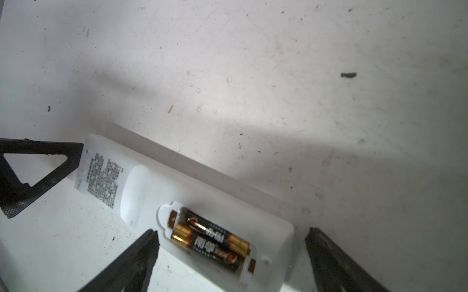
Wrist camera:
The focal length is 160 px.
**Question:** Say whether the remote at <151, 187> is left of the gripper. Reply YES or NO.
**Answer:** YES

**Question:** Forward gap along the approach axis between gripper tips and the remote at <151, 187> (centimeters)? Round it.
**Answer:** 3 cm

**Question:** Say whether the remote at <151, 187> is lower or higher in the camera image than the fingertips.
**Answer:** higher

